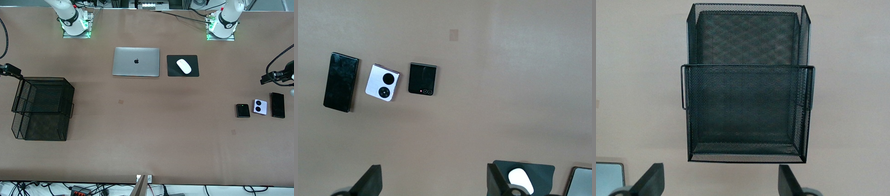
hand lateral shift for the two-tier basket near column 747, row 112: Right 0.046 meters.
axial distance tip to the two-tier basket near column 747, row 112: 0.371 meters.
